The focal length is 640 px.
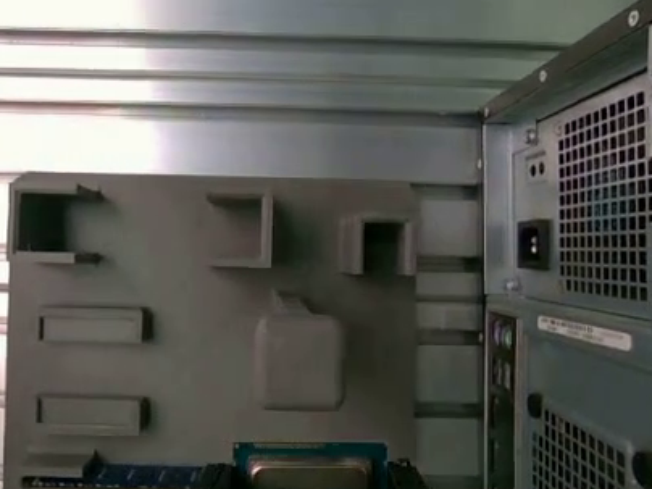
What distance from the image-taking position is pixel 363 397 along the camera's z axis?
13.58 inches

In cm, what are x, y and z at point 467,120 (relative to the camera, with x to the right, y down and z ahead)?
(7.7, -6.8, 35.7)

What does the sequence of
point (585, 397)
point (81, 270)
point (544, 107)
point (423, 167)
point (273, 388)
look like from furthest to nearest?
point (423, 167), point (81, 270), point (544, 107), point (585, 397), point (273, 388)

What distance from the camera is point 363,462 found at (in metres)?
0.152

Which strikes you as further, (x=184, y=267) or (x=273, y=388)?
(x=184, y=267)

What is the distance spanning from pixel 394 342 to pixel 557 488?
4.37 inches

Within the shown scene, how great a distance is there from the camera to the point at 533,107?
0.309m

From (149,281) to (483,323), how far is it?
0.182m

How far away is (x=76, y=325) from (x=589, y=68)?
263mm

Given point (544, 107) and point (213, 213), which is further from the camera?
point (213, 213)

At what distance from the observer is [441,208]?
0.356m

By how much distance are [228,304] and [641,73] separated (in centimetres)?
21.5

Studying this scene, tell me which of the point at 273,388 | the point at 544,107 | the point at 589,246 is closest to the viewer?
the point at 273,388

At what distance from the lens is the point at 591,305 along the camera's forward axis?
0.862ft

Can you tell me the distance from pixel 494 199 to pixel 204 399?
0.188m

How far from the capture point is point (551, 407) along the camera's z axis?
268 millimetres

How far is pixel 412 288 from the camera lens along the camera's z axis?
1.144 feet

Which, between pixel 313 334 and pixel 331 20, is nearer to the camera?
pixel 313 334

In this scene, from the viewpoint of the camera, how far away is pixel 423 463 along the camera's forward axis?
35.3 centimetres

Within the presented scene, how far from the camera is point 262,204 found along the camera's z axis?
0.303 meters

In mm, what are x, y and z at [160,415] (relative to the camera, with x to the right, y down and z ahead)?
(-88, 91, 334)

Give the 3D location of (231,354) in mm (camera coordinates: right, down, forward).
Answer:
(-51, 58, 338)

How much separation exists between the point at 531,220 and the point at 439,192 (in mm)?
58
